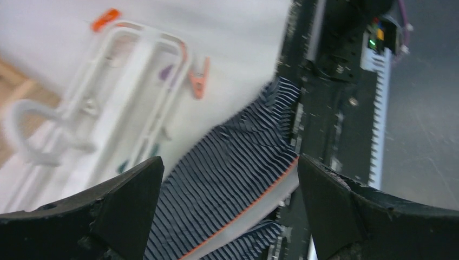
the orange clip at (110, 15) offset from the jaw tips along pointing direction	0.282 metres
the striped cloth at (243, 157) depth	0.299 metres
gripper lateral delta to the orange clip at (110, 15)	left 0.184 metres
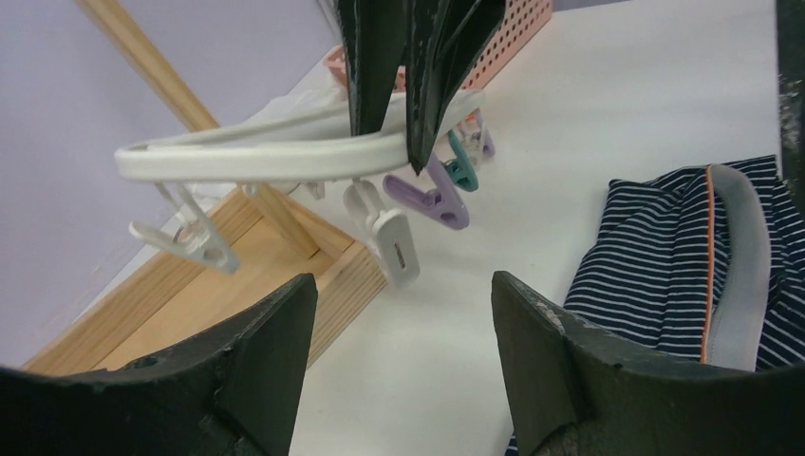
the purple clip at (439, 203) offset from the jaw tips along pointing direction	0.075 metres
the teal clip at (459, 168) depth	0.279 metres
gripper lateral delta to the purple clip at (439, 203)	right 0.020 metres
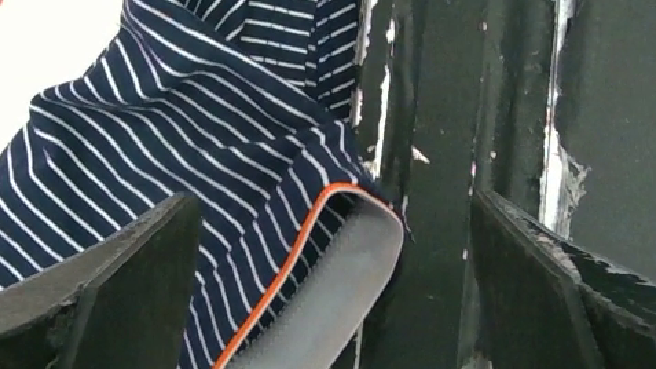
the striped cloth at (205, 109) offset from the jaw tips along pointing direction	0.040 metres
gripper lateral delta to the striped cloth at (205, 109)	left 0.039 metres
